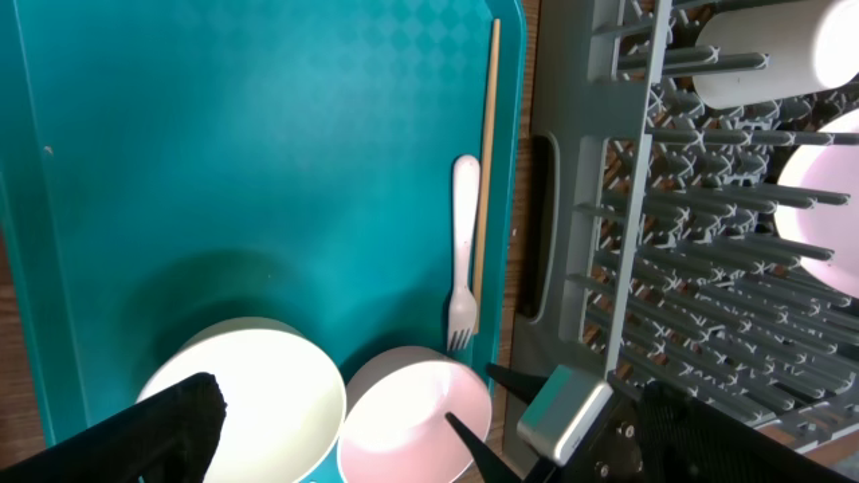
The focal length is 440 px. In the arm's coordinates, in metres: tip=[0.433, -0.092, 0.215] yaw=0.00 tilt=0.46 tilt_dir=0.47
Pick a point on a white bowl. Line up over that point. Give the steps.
White bowl: pixel (275, 373)
Going straight down, the gripper lands at: (296, 217)
Error right in the image: about -0.021 m
Error up in the image: about -0.109 m
Image right, in the arm's axes = (cos(yaw), sin(yaw)) = (cos(0.00), sin(0.00)) = (1.000, 0.000)
Image up, in the arm's axes = (-sin(yaw), cos(yaw)) = (0.000, 1.000)
Move = error right * image right + error up * image up = -0.021 * (1.000, 0.000) + (-0.109) * (0.000, 1.000) = (-0.021, -0.109) m
Goal = tip + move = (0.433, -0.092) + (-0.021, -0.109) = (0.412, -0.201) m
Distance to move = sqrt((-0.021)^2 + (-0.109)^2) = 0.111 m
Lined up before the move (within 0.02 m)? 0.111 >= 0.02, so no
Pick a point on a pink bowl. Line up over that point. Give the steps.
Pink bowl: pixel (400, 444)
Going straight down, the gripper lands at: (296, 217)
Error right in the image: about 0.070 m
Error up in the image: about -0.195 m
Image right, in the arm's axes = (cos(yaw), sin(yaw)) = (cos(0.00), sin(0.00)) = (1.000, 0.000)
Image up, in the arm's axes = (-sin(yaw), cos(yaw)) = (0.000, 1.000)
Move = error right * image right + error up * image up = 0.070 * (1.000, 0.000) + (-0.195) * (0.000, 1.000) = (0.070, -0.195) m
Goal = tip + move = (0.433, -0.092) + (0.070, -0.195) = (0.503, -0.287) m
Distance to move = sqrt(0.070^2 + (-0.195)^2) = 0.207 m
Lined up before the move (within 0.02 m)? 0.207 >= 0.02, so no
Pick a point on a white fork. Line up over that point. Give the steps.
White fork: pixel (466, 167)
Going straight down, the gripper lands at: (296, 217)
Error right in the image: about 0.121 m
Error up in the image: about 0.030 m
Image right, in the arm's axes = (cos(yaw), sin(yaw)) = (cos(0.00), sin(0.00)) = (1.000, 0.000)
Image up, in the arm's axes = (-sin(yaw), cos(yaw)) = (0.000, 1.000)
Move = error right * image right + error up * image up = 0.121 * (1.000, 0.000) + 0.030 * (0.000, 1.000) = (0.121, 0.030) m
Goal = tip + move = (0.433, -0.092) + (0.121, 0.030) = (0.554, -0.062) m
Distance to move = sqrt(0.121^2 + 0.030^2) = 0.125 m
Lined up before the move (within 0.02 m)? 0.125 >= 0.02, so no
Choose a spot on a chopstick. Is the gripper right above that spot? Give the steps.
Chopstick: pixel (497, 22)
Going straight down, the gripper lands at: (296, 217)
Error right in the image: about 0.143 m
Error up in the image: about 0.131 m
Image right, in the arm's axes = (cos(yaw), sin(yaw)) = (cos(0.00), sin(0.00)) = (1.000, 0.000)
Image up, in the arm's axes = (-sin(yaw), cos(yaw)) = (0.000, 1.000)
Move = error right * image right + error up * image up = 0.143 * (1.000, 0.000) + 0.131 * (0.000, 1.000) = (0.143, 0.131) m
Goal = tip + move = (0.433, -0.092) + (0.143, 0.131) = (0.576, 0.039) m
Distance to move = sqrt(0.143^2 + 0.131^2) = 0.194 m
Lined up (within 0.02 m)? 0.194 >= 0.02, so no
